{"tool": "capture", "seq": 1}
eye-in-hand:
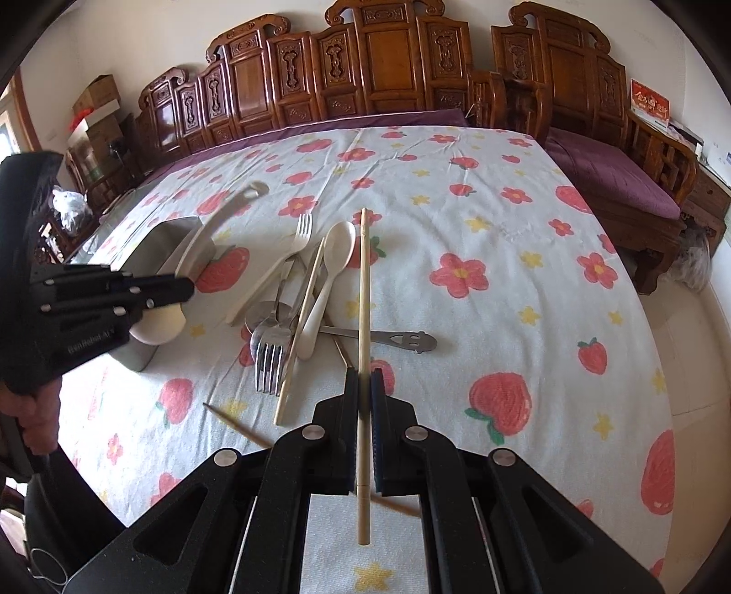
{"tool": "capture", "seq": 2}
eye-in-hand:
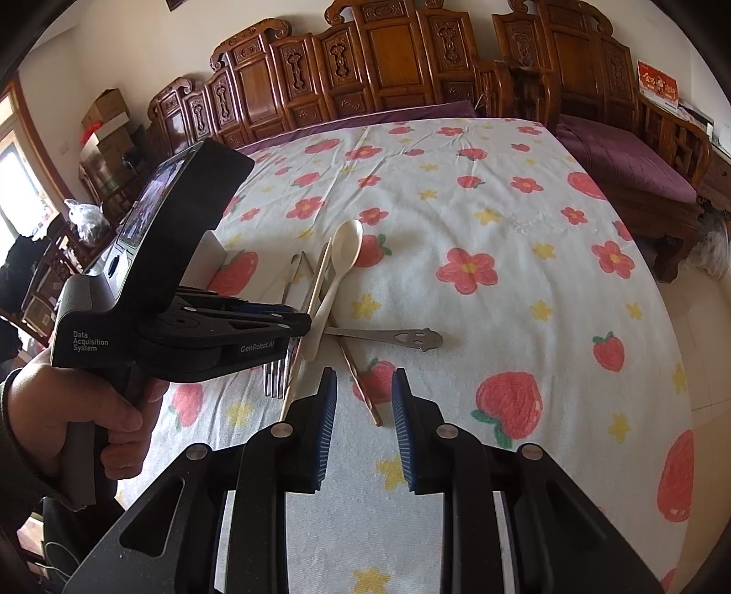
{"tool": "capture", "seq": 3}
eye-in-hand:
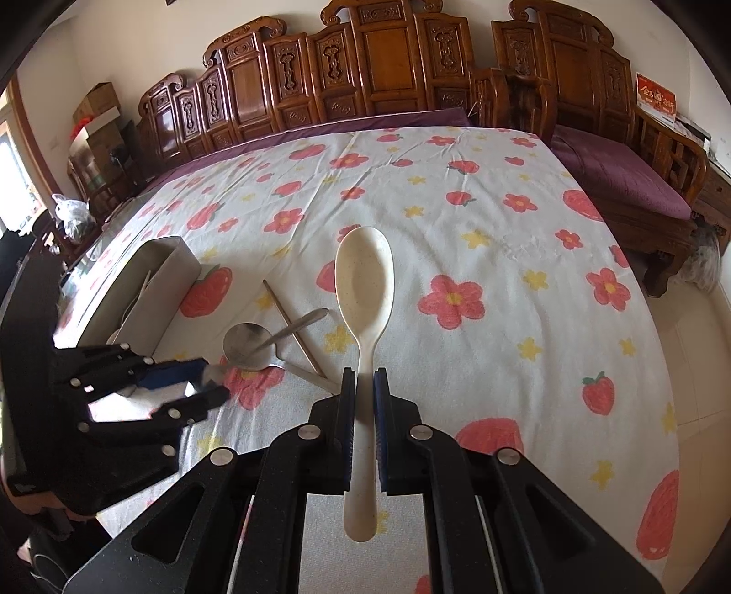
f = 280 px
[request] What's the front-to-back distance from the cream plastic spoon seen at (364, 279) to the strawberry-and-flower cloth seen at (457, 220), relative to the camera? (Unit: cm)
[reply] The strawberry-and-flower cloth seen at (457, 220) sits 14.3 centimeters further back.
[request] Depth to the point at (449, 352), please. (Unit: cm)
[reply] The point at (449, 352) sits about 20.0 centimeters away.
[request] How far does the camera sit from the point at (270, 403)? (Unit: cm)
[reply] Depth: 19.9 centimeters.
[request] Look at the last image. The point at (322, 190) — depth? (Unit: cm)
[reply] It's roughly 38.4 centimeters from the lens.
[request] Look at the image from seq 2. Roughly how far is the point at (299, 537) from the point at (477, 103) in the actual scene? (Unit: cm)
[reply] Straight line: 120.2 centimeters.
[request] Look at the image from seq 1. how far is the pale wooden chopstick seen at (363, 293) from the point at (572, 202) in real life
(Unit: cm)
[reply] They're about 36.8 centimeters apart.
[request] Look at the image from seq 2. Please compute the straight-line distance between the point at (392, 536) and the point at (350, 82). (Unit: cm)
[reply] Estimated: 140.3 centimeters.
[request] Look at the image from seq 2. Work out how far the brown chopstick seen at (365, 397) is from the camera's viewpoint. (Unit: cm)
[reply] Maybe 19.1 centimeters.
